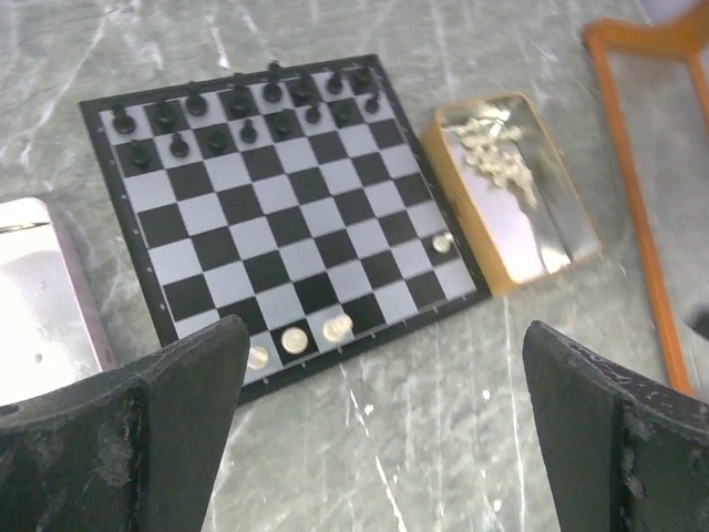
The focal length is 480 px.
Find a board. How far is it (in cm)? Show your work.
Position in the image: (281, 226)
Edges: (134, 264), (419, 145)
Apparent size = sqrt((419 - 134)**2 + (264 - 145)**2) = 309 px
Actual size ~ 28.1 cm
Depth = focal length * actual size / apparent size = 480 * 28.1 / 309 = 43.7 cm
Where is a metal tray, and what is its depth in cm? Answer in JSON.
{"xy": [21, 340], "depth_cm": 34.6}
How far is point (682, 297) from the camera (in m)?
0.549
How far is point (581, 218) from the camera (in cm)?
48.9
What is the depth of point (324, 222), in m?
0.430
